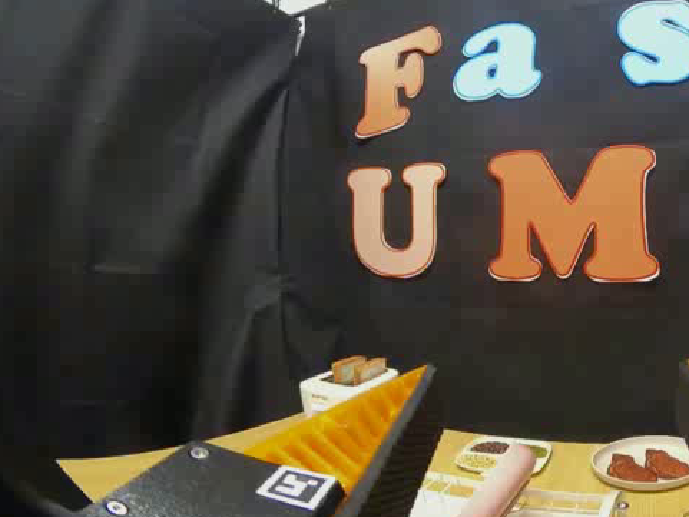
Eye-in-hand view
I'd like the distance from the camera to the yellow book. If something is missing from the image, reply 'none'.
none
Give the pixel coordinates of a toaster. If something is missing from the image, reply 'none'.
x=345, y=383
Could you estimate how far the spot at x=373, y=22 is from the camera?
~1218 millimeters
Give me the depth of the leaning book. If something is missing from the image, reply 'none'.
none
